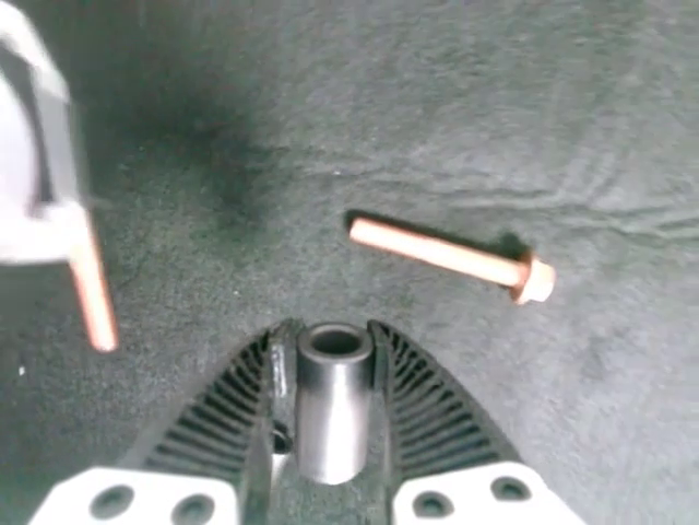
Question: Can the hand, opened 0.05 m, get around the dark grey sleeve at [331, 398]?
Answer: Yes

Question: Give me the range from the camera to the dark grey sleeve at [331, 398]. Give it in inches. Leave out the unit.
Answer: 5

